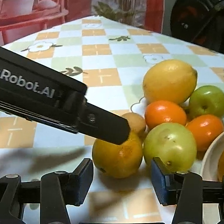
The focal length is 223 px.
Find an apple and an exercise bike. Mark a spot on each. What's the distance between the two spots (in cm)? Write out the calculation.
Apple: at (169, 146), depth ≈ 17.1 cm
Exercise bike: at (215, 7), depth ≈ 100.7 cm
Offset in the image plane ≈ 73.0 cm
Depth offset = 100.7 − 17.1 = 83.6 cm
Straight-line distance = √(offset in the image plane² + depth offset²) = √(73.0² + 83.6²) = 111.0 cm
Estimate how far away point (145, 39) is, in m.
0.47
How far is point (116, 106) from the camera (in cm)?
27.4
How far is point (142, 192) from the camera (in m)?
0.18
